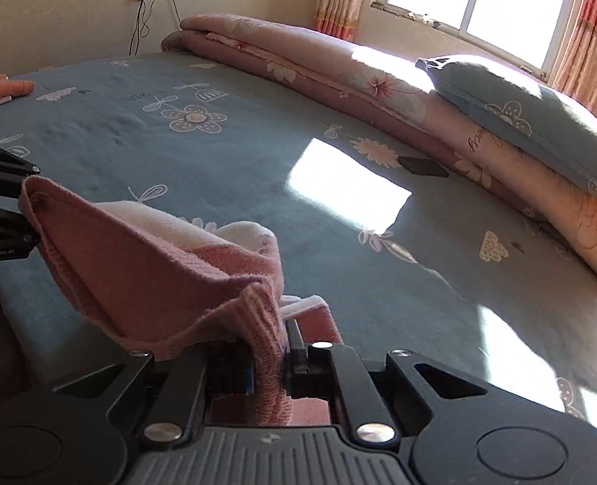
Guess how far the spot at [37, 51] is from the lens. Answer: 125.4 cm
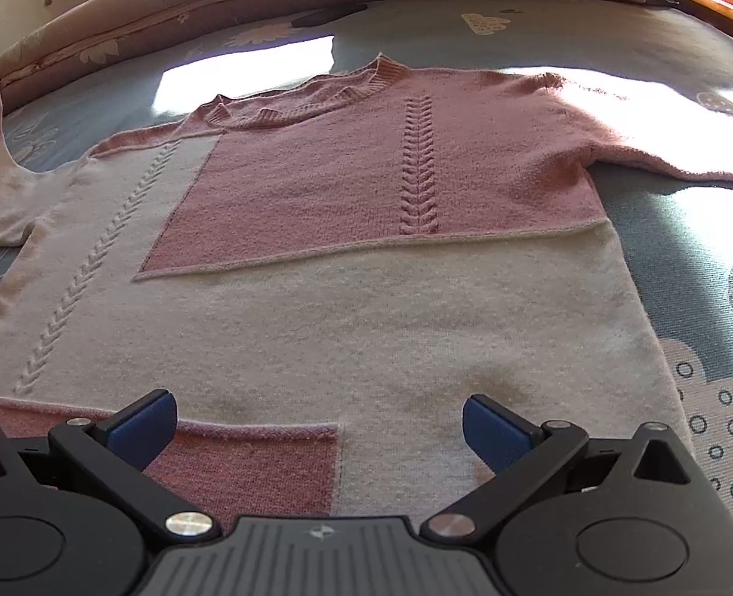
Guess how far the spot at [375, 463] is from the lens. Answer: 15.8 cm
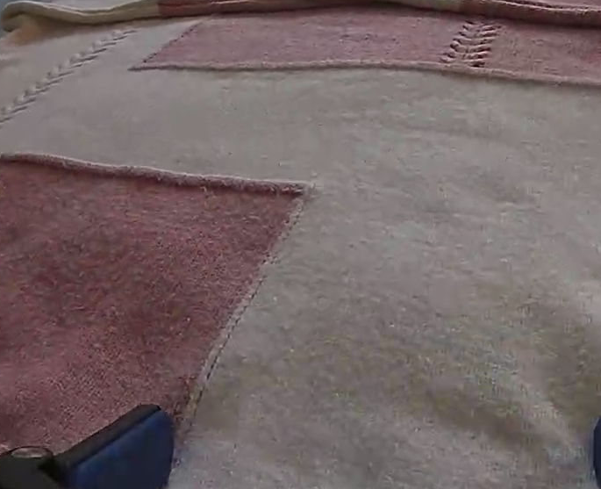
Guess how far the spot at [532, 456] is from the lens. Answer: 14.0 cm
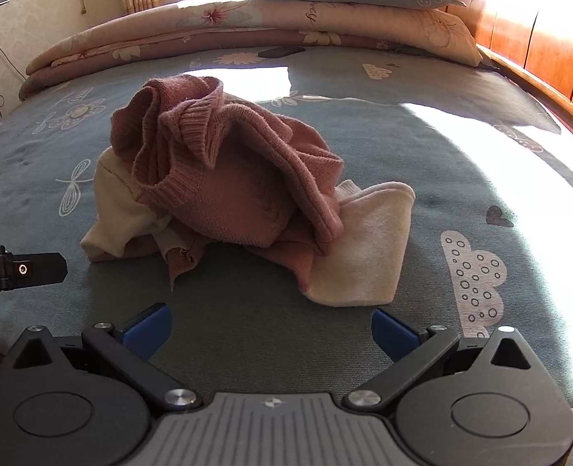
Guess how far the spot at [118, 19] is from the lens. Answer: 89.5 cm
